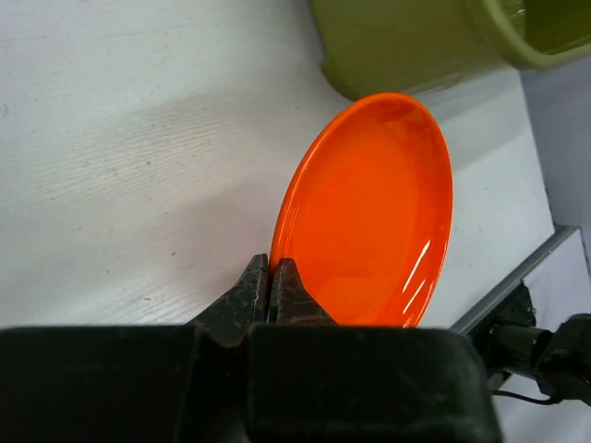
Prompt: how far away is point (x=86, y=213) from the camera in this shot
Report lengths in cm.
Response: Depth: 24.4 centimeters.

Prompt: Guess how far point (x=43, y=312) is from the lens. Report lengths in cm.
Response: Maybe 23.1 centimeters.

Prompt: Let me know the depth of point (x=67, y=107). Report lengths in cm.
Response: 23.9 centimeters.

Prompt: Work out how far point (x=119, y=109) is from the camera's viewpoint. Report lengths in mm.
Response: I'd estimate 255 millimeters.

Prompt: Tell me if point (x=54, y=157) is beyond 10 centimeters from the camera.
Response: yes

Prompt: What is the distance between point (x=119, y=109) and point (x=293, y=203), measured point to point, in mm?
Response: roughly 183 millimeters

